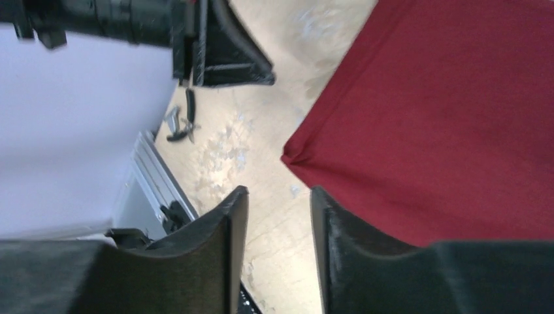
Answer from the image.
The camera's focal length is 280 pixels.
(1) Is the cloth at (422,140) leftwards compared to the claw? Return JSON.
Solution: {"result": false}
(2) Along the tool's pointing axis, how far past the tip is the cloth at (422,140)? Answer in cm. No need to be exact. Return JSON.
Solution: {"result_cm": 11}
